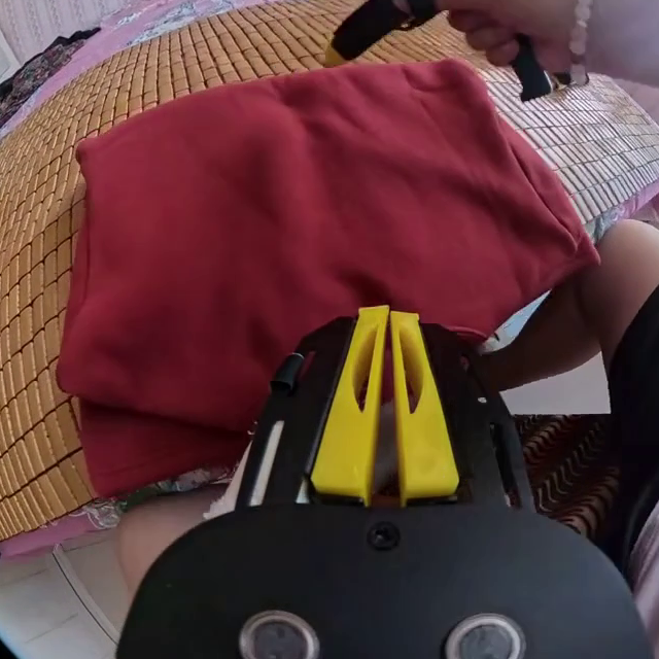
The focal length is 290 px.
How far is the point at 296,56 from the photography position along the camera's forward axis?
431 millimetres

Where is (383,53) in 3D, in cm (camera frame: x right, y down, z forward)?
(7.9, -58.0, 43.1)

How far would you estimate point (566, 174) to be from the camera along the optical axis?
0.337 metres

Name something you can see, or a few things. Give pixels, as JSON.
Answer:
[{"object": "red long sleeve", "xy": [309, 216]}, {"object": "bamboo mat", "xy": [11, 319]}]

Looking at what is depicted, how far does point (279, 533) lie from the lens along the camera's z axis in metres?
0.052

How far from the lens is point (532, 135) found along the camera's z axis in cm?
36.2

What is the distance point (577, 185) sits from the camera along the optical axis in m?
0.332

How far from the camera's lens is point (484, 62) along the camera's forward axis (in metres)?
0.440

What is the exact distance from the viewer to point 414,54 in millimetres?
434

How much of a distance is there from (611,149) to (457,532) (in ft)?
2.769

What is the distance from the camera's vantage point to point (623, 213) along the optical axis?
14.29 inches

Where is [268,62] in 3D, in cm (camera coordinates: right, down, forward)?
(-15.4, -51.3, 42.1)
